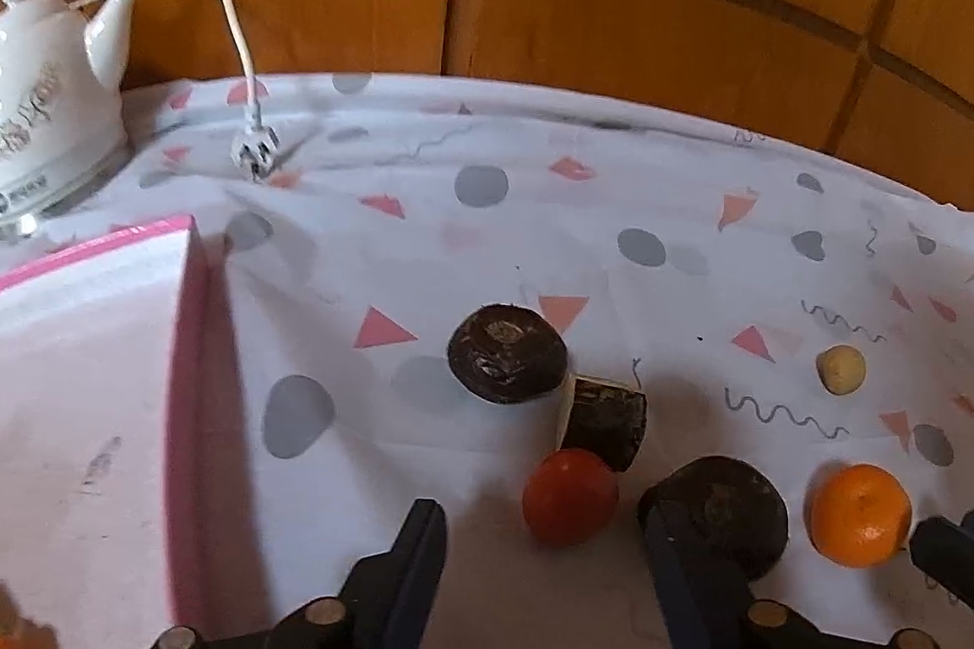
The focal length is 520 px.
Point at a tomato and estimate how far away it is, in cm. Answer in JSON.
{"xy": [568, 495], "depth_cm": 15.2}
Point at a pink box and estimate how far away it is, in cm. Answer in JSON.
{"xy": [181, 427], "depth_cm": 13.6}
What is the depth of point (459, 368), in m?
0.191
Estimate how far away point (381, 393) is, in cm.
18.9
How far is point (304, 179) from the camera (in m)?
0.272
